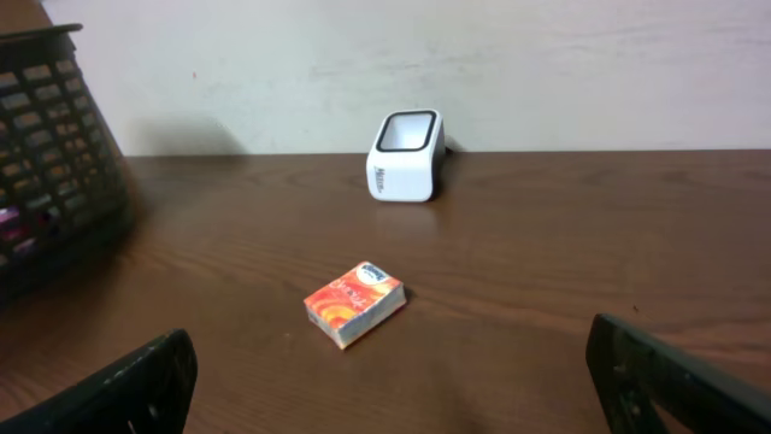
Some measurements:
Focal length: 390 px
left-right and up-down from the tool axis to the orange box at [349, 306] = 1.1in to the left, 5.2in down.
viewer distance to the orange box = 12.7in.
